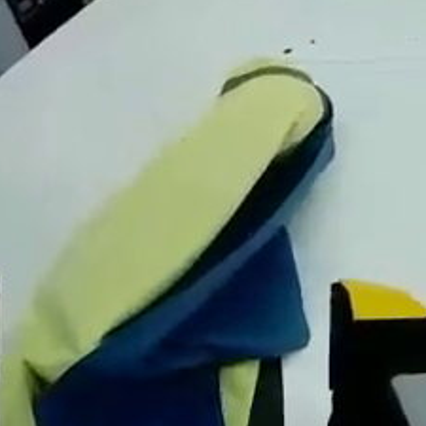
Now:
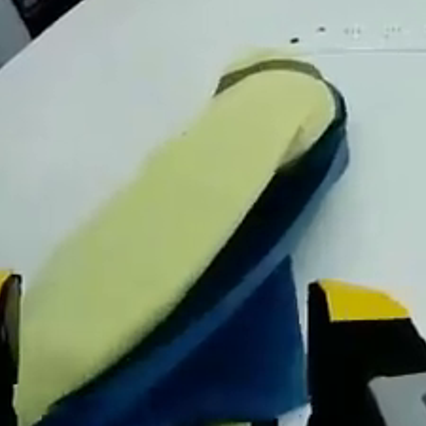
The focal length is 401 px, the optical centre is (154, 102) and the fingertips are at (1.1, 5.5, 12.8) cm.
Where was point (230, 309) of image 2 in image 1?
[232, 269]
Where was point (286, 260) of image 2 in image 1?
[282, 229]
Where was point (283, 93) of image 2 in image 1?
[278, 95]
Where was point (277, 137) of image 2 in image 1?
[273, 132]
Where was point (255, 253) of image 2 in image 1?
[257, 222]
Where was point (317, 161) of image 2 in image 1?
[307, 152]
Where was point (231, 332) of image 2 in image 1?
[235, 287]
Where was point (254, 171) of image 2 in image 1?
[252, 162]
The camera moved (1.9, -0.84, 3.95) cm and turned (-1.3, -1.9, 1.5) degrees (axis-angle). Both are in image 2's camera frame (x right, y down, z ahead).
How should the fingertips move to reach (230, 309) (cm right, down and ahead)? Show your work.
Same point in image 1: (232, 269)
Lens distortion: too large to triangulate
Depth ≈ 14.0 cm
Right of the camera ≈ 2.9 cm
Down from the camera ≈ 8.1 cm
Offset = (right, down, depth) − fingertips = (2.9, 8.1, 14.0) − (1.1, 5.5, 12.8) = (1.8, 2.6, 1.2) cm
Would closing now pinch that exact spot? no
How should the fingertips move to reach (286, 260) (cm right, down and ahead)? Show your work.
Same point in image 1: (282, 229)
Lens distortion: too large to triangulate
Depth ≈ 17.4 cm
Right of the camera ≈ 6.3 cm
Down from the camera ≈ 7.6 cm
Offset = (right, down, depth) − fingertips = (6.3, 7.6, 17.4) − (1.1, 5.5, 12.8) = (5.2, 2.1, 4.6) cm
Would closing now pinch that exact spot? no
